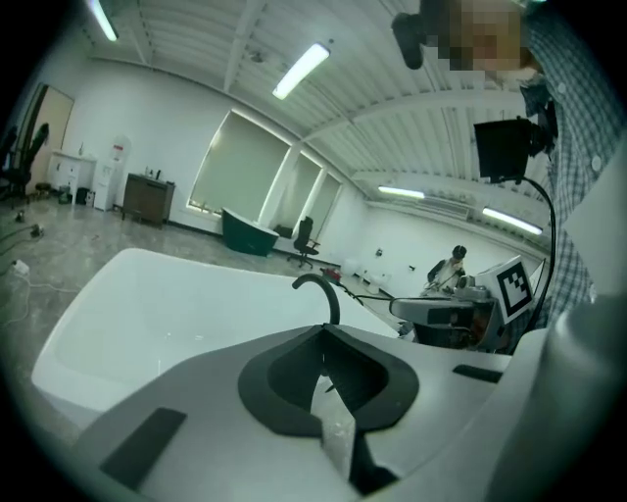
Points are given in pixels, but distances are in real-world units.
Prompt: Distance between the point at (305, 266) and the point at (181, 248) please
Response: 8.7 ft

Prompt: Could you tell me how far apart the point at (290, 189) and the point at (209, 305) really are?
Response: 11.3 ft

Prompt: At which pixel can you see an office chair, and how far away, in feet? (Use 'unknown' if it's out of view.)
Response: (306, 235), 12.5 ft

